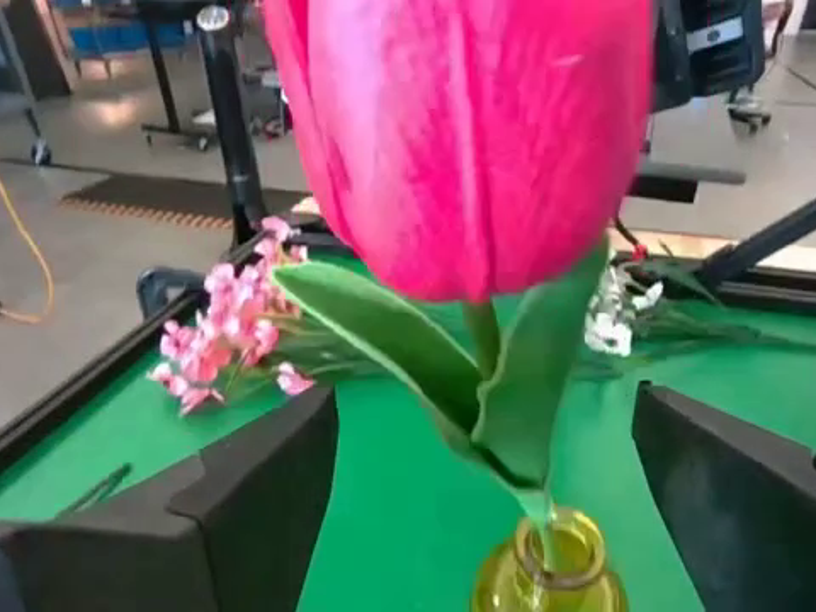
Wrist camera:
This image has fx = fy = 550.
### vertical distance from gripper axis to the vase @ [521, 587] (tool frame)? [millimetres] Format: JSON Use signs: + is down.
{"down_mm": 110}

### vertical distance from gripper axis to the red tulip @ [471, 101] (tool frame)? [millimetres] Format: JSON Positive means down.
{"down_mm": -56}

### Operator question: is the vase @ [521, 587] to the gripper's left in this view? Format: JSON
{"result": false}

